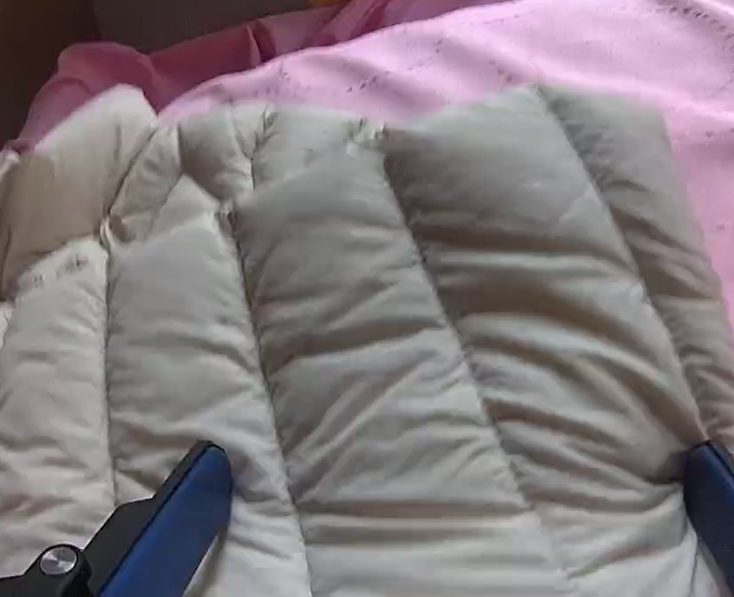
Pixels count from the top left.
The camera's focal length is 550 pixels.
> please estimate depth for point (2, 376)
15.1 cm
> dist point (504, 49) to point (127, 354)?
23.7 cm
> Depth to point (505, 462), please.
10.4 cm
